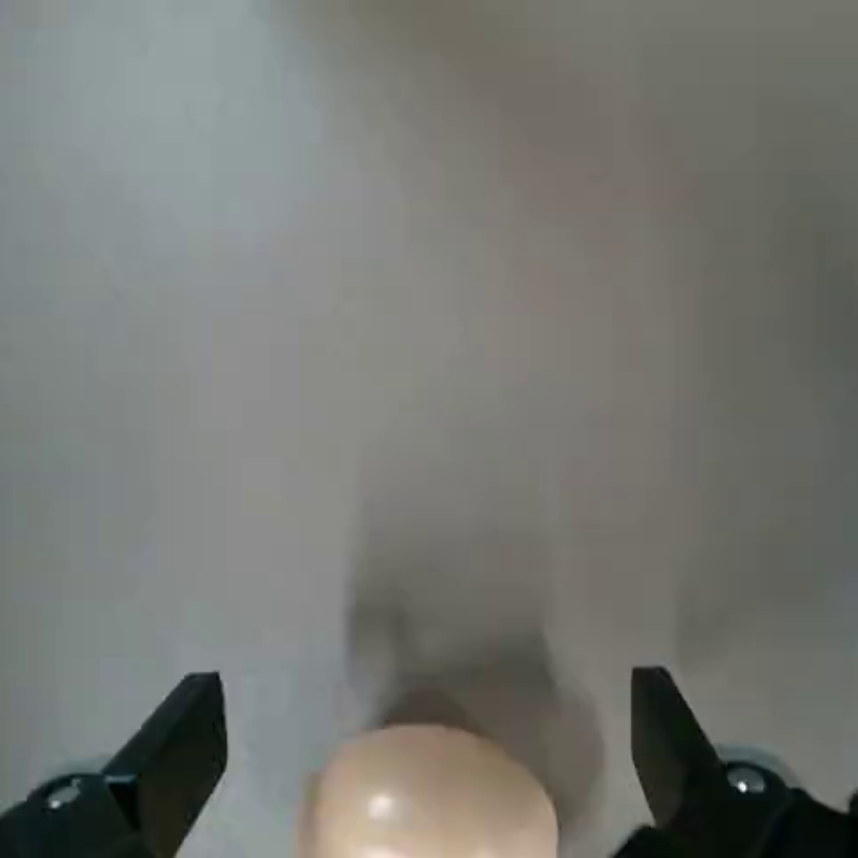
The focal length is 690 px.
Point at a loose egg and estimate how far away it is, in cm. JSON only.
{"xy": [424, 794], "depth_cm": 14.2}
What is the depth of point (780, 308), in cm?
17.9
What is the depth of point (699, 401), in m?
0.178
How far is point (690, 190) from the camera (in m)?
0.188
